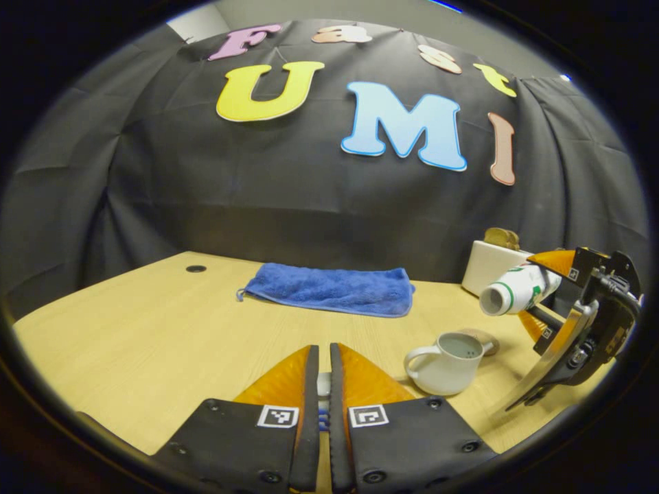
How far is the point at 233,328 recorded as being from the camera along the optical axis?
0.29m

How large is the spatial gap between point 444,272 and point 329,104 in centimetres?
72.3

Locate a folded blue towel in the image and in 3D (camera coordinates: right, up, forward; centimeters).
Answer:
[331,288], at (0.4, -10.0, 45.3)

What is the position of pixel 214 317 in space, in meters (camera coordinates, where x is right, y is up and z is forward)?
(-0.194, -0.136, 0.314)

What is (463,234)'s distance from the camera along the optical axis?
0.61 metres

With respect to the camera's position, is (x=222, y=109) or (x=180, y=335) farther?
(x=222, y=109)

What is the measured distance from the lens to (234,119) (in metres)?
0.52

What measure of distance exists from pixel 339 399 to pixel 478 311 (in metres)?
0.53

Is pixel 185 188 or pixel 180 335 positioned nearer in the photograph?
pixel 180 335

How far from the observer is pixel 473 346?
19.8 centimetres

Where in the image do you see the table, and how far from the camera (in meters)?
(154, 328), 0.230 meters

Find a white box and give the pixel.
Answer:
(488, 263)

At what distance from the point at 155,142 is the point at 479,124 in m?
1.18

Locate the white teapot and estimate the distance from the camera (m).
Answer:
(447,360), 0.178 m

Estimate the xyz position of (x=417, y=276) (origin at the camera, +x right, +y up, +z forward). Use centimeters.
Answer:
(28.3, -10.7, 65.0)

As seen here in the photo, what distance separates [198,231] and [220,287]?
32.5 cm

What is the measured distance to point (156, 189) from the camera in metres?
0.56

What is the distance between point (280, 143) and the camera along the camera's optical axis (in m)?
0.58

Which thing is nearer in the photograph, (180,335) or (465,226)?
(180,335)

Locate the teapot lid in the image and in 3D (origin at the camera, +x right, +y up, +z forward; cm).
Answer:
[324,383], at (-0.2, -8.0, 9.2)

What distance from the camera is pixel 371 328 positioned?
35.5cm

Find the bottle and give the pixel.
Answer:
[516,291]

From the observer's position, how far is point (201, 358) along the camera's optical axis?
20.6 centimetres
